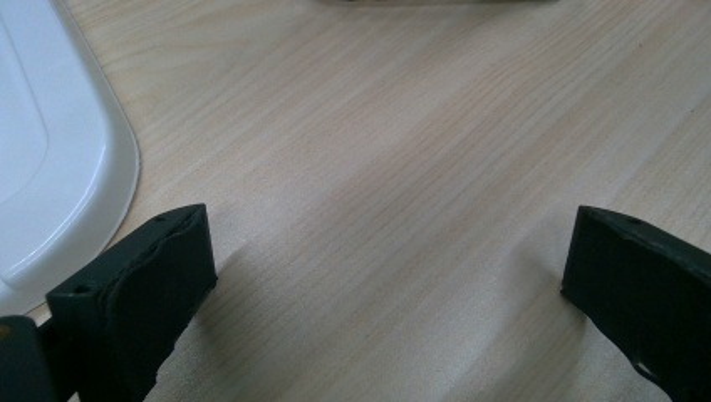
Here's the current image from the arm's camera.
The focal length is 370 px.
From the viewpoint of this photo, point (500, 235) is 104 millimetres away.
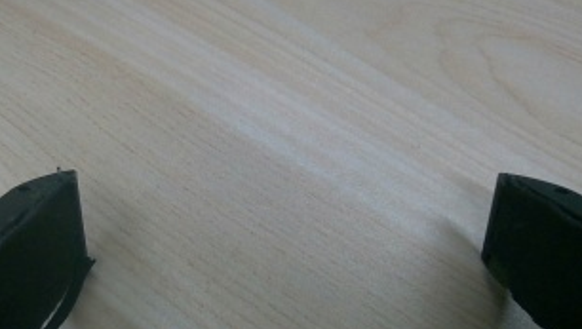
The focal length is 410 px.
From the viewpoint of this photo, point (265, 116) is 115 millimetres away.
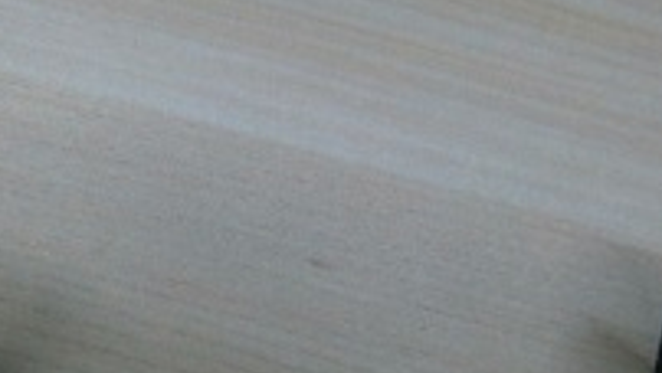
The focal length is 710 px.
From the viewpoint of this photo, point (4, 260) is 100 millimetres away.
